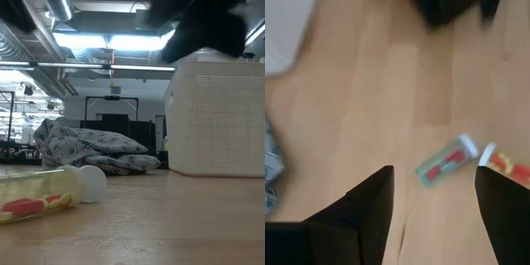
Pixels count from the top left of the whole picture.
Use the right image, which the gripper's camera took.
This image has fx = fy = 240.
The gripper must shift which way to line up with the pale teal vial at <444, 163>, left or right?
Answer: right
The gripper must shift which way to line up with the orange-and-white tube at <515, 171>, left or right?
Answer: right
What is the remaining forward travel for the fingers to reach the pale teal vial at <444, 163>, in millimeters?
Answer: 125 mm
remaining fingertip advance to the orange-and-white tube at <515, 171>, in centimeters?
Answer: 10.3 cm
